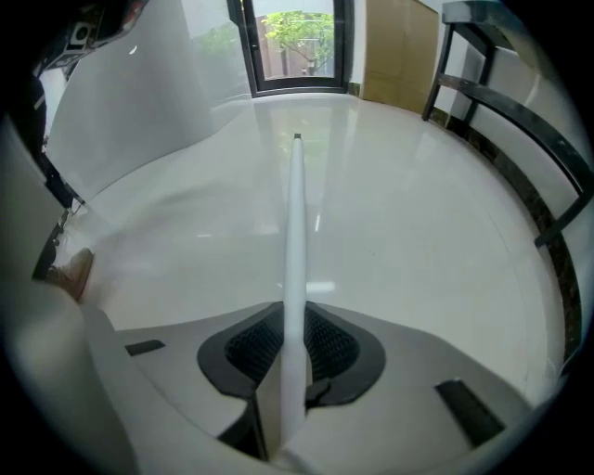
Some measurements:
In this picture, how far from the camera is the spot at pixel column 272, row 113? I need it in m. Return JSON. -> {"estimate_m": 0.470}
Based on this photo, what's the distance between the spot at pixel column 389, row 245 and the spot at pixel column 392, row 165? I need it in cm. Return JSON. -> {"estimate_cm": 19.7}
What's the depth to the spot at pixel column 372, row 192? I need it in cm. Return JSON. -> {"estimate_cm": 19.9}
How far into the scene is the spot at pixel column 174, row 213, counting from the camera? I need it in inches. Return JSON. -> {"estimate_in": 7.8}
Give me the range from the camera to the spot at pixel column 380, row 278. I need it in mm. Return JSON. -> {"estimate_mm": 137}
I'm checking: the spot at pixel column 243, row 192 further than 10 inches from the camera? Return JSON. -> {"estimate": false}
